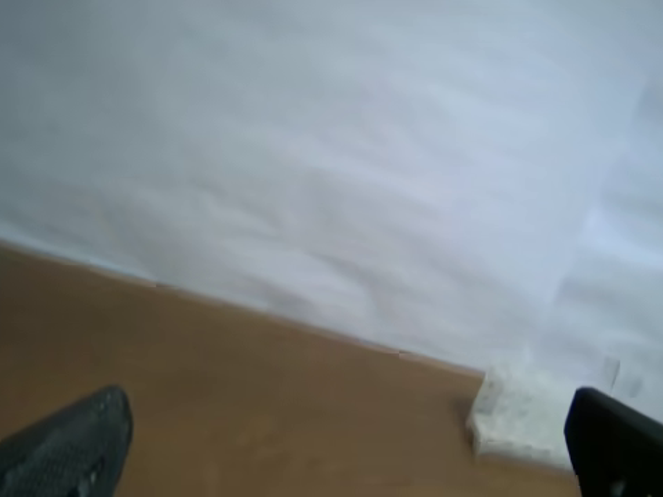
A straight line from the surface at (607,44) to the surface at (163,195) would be 24.1 inches long.
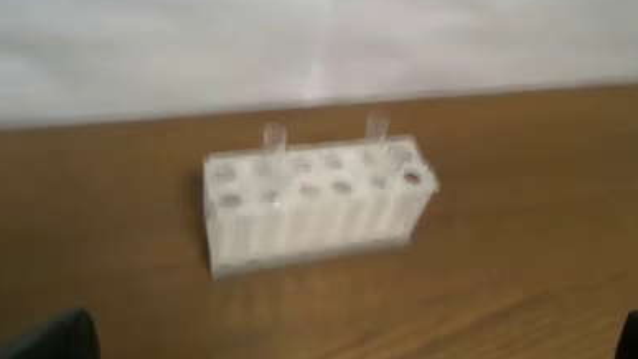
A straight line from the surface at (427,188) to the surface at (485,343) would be 5.6 inches long.
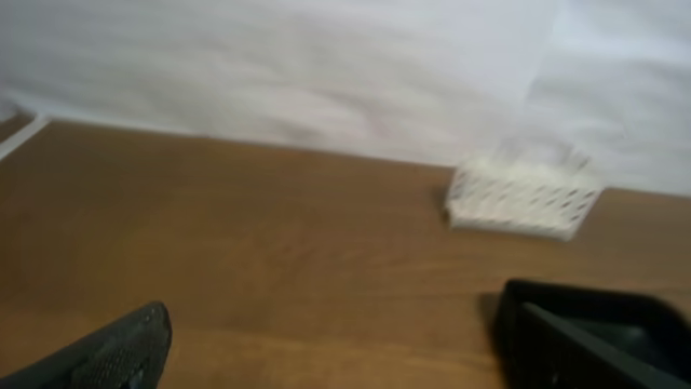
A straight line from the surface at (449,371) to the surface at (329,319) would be 4.6 inches long.
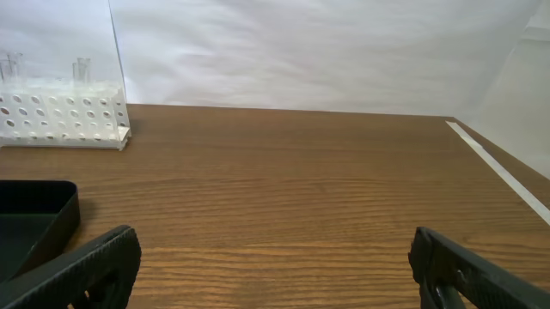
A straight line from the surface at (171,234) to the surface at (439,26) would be 25.2 inches long.
